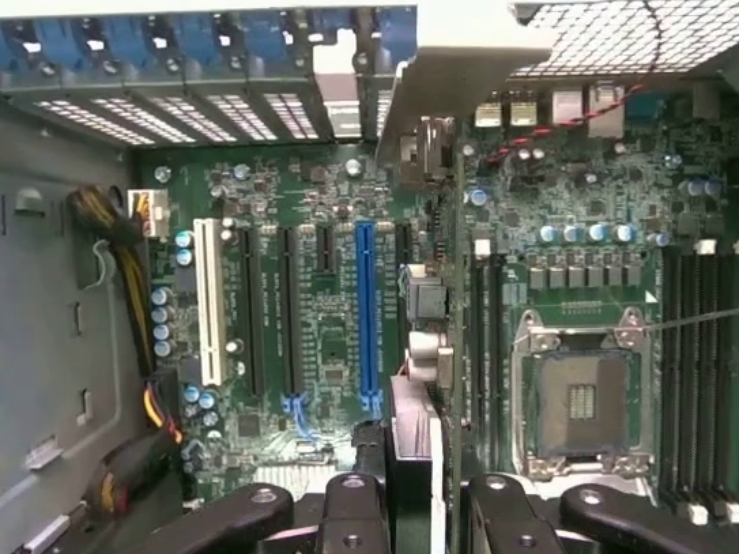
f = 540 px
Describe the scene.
The inside of an open computer is seen from above, with a green circuit board full of slots and components. A black gripper at the bottom edge holds a card with a metal bracket, seen edge-on over the board. Bundled cables run along the left side.
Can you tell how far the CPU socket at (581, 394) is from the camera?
Approx. 288 mm.
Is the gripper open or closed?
The gripper is closed on a card.
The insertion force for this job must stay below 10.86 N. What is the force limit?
10.86 N
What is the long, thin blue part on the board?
An expansion slot
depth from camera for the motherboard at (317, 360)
Approx. 289 mm.
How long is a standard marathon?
About 42.2 km
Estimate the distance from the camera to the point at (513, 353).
Approx. 287 mm.
